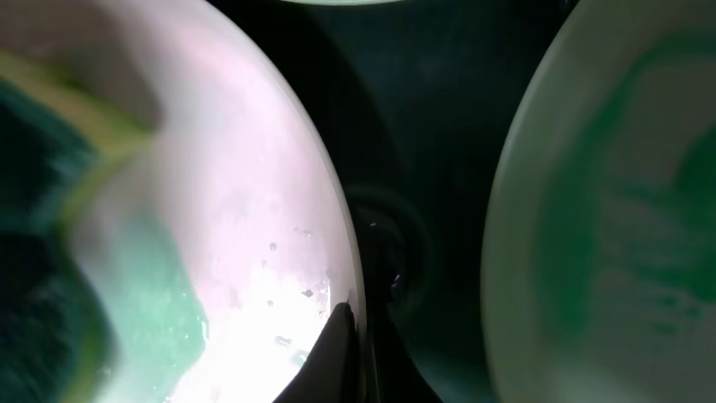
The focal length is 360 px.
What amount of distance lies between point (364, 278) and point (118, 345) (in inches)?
3.75

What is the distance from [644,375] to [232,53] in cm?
12.7

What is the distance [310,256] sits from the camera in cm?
9.9

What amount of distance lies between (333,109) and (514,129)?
0.151 ft

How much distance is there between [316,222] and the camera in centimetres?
9.7

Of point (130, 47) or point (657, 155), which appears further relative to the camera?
point (130, 47)

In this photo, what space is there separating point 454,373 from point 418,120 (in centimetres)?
6.8

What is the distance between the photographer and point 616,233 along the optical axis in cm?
7.9

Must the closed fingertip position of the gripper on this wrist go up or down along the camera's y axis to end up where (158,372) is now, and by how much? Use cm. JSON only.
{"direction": "down", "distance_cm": 2.4}

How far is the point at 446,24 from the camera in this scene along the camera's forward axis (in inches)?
3.51

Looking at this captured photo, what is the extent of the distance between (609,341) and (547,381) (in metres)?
0.017

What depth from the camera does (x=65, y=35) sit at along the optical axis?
4.64 inches

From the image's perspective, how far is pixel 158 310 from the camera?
12.3cm

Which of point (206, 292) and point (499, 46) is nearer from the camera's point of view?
point (499, 46)

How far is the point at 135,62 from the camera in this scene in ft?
0.376

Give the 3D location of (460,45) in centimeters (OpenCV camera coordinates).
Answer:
(2.6, -3.8, 8.9)

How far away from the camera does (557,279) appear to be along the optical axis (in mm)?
84

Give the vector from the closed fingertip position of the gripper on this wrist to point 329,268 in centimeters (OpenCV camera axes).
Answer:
(-0.7, -1.7, 0.3)

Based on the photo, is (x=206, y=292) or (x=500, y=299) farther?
(x=206, y=292)

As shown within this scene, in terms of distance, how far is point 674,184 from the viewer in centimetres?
7.6

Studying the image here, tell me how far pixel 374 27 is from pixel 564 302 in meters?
0.082

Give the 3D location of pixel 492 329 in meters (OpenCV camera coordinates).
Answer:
(0.035, 0.033, 0.092)

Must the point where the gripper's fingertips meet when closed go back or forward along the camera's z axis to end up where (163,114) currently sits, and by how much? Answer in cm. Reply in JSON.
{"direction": "forward", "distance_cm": 2.1}

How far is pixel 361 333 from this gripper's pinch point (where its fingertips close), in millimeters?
13

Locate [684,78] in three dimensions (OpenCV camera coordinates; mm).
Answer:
(68, -25, 74)
